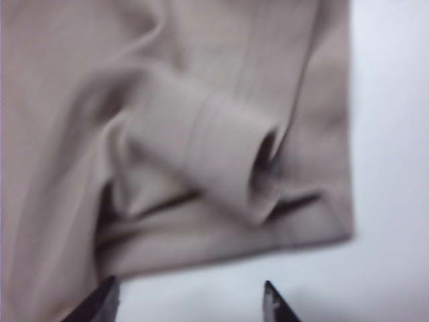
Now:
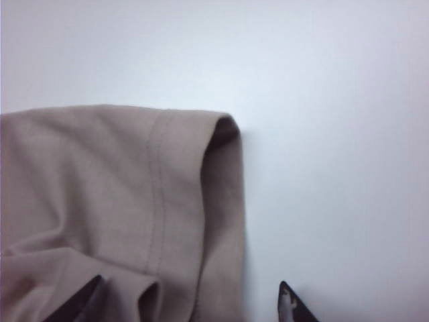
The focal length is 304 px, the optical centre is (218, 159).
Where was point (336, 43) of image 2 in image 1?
out of view
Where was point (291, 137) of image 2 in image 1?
out of view
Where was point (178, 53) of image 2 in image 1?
out of view
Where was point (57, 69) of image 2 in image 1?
out of view
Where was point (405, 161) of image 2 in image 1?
out of view
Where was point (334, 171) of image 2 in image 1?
out of view
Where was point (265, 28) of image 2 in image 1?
out of view
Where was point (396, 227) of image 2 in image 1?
out of view
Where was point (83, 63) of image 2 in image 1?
out of view
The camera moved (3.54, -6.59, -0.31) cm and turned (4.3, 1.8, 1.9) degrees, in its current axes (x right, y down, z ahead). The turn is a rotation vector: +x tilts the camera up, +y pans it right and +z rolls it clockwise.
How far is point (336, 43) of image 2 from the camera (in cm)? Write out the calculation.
Same point in image 1: out of view, so can't triangulate
Estimated depth: about 12.5 cm
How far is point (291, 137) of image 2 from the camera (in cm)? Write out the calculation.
Same point in image 1: out of view, so can't triangulate
Estimated depth: about 12.6 cm
